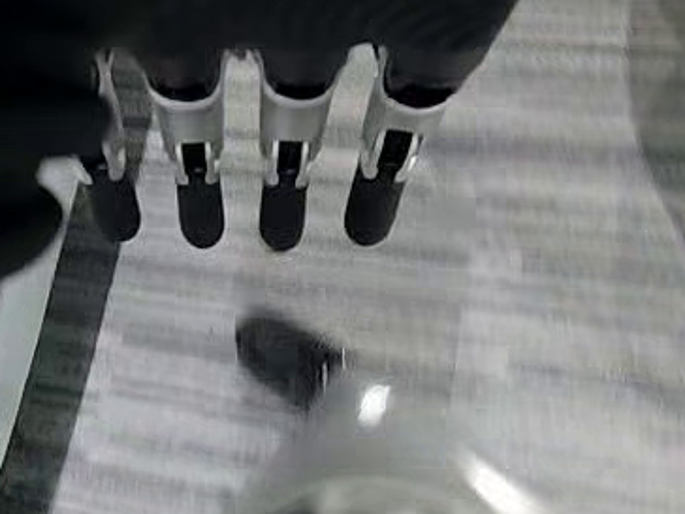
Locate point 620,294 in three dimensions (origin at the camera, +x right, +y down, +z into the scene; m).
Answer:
(0.256, 0.040, 0.617)

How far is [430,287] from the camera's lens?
2.013ft

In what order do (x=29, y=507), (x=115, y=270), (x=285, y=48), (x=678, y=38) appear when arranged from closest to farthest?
(x=285, y=48)
(x=29, y=507)
(x=115, y=270)
(x=678, y=38)

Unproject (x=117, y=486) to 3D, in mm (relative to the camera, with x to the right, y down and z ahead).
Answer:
(-218, 223, 532)

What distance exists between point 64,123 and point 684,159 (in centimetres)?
70.5

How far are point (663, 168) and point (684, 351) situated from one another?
0.594ft

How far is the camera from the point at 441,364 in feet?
1.922

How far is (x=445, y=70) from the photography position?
0.097 m

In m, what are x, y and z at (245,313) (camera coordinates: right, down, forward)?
(-0.098, 0.057, 0.599)

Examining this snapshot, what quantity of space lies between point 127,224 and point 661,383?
21.86 inches

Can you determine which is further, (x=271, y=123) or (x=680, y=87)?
(x=680, y=87)

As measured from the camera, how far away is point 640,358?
596mm

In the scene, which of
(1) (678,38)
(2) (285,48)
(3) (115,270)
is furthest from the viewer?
(1) (678,38)

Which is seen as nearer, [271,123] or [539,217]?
[271,123]

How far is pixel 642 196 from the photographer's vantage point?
65.2 cm

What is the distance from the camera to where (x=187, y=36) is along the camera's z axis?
0.074m

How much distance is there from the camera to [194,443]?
549 millimetres

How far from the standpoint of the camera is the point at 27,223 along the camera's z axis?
0.057m

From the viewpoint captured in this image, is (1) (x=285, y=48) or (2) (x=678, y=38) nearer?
(1) (x=285, y=48)

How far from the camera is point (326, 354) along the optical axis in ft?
1.669

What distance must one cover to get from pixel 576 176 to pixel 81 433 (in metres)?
0.558

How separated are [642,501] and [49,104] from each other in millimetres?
615

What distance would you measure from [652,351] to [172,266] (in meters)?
0.467
